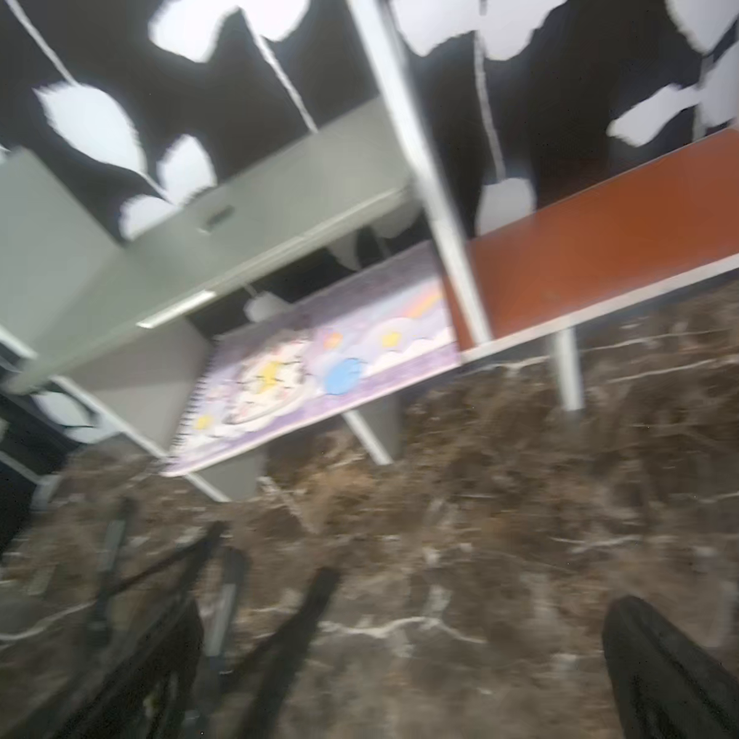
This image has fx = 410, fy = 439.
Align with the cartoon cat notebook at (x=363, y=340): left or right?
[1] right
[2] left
[2] left
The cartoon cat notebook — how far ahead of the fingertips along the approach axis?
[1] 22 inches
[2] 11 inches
[2] 11 inches
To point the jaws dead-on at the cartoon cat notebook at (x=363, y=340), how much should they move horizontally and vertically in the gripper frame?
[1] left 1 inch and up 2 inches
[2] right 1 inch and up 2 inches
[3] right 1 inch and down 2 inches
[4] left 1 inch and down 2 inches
[4] left 1 inch and down 2 inches
